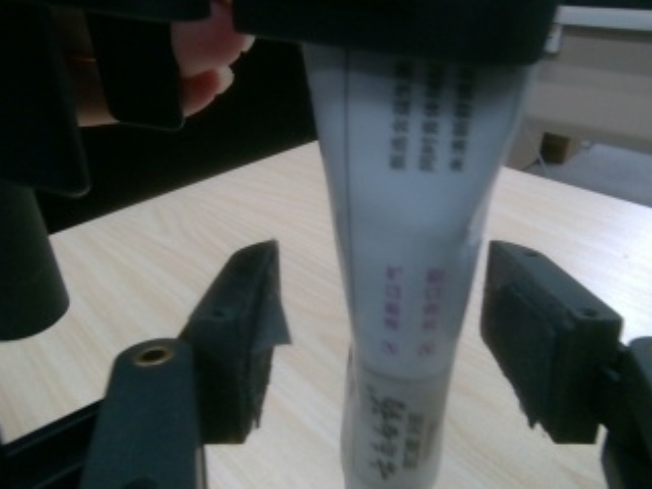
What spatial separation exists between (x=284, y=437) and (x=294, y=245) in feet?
0.61

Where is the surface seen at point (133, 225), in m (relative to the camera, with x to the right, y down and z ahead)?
(-0.184, -0.019, 0.430)

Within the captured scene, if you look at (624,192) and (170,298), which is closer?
(170,298)

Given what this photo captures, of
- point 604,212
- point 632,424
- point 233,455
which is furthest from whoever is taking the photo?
point 604,212

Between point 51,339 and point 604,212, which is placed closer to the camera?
point 51,339

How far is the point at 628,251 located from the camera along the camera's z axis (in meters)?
0.37

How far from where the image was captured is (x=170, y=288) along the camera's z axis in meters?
0.35

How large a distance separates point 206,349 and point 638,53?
1556 mm

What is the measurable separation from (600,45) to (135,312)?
4.807ft

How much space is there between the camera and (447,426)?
23.5 cm

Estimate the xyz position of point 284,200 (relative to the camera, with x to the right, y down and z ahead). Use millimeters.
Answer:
(-43, -46, 463)

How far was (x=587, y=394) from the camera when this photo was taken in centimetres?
7.0

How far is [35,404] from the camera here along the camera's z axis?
0.26m

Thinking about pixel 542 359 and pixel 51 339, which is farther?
pixel 51 339

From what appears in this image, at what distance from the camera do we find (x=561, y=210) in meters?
0.43

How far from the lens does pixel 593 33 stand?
125.4 centimetres

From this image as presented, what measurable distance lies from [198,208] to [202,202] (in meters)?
0.01

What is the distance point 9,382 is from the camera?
27.4 cm

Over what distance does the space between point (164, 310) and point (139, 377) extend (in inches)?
10.95

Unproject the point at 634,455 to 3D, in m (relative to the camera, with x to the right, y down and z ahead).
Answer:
(0.044, 0.030, 0.062)

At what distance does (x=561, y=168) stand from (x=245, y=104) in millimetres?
1440

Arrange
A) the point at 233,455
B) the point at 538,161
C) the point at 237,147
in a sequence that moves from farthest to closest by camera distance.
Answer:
1. the point at 538,161
2. the point at 237,147
3. the point at 233,455

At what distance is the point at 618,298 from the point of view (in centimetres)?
31.6
